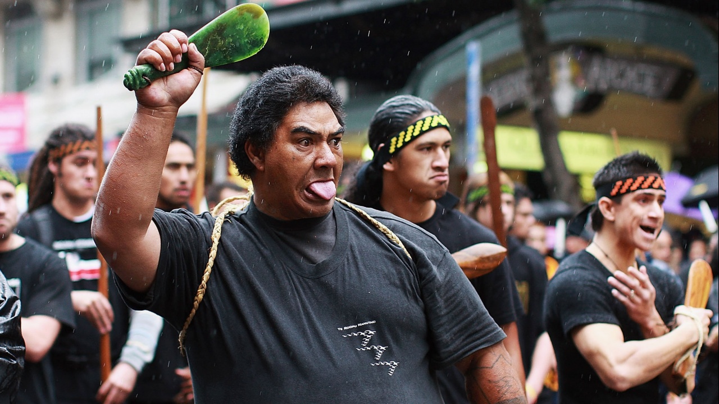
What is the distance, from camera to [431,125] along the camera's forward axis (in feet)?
14.2

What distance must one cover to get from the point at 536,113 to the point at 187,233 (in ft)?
24.8

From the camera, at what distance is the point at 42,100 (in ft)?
92.5

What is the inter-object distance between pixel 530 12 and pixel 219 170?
7215 mm

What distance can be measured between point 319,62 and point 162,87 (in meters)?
15.3

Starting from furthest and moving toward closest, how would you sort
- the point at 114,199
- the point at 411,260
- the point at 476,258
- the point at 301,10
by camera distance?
1. the point at 301,10
2. the point at 476,258
3. the point at 411,260
4. the point at 114,199

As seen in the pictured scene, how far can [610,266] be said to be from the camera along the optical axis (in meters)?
4.17

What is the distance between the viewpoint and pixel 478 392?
9.23 feet

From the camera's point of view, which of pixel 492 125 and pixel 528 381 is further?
pixel 528 381

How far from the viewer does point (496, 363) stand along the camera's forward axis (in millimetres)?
2781

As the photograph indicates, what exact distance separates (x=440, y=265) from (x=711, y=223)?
25.5 feet

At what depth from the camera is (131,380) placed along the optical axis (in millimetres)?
4836

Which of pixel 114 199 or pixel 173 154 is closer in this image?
pixel 114 199

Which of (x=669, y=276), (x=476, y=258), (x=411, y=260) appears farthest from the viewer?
(x=669, y=276)

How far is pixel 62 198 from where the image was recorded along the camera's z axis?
5199 millimetres

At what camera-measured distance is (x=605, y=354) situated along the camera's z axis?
3805mm

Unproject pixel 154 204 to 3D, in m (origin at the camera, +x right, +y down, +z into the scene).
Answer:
(-0.60, 0.01, 2.36)

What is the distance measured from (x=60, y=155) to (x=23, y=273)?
3.97 feet

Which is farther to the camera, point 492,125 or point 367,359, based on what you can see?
point 492,125

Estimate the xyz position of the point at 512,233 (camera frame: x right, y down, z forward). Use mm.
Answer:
(1396, 289, 7391)

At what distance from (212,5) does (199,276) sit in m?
20.6

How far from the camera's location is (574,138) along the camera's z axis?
15.4 metres

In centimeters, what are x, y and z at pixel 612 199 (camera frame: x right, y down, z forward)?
(135, -1, 431)
